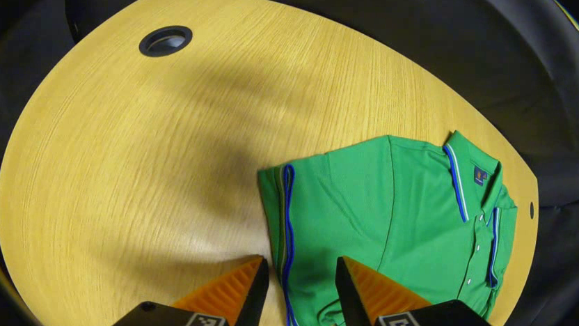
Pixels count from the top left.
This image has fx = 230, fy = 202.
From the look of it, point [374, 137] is 181 millimetres from the camera.
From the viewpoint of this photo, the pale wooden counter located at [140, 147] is 129 millimetres away.
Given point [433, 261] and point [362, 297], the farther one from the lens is point [433, 261].
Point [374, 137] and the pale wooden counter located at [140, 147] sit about 183 millimetres from each other.
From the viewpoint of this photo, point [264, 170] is 147 millimetres away.
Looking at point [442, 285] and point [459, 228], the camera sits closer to point [442, 285].
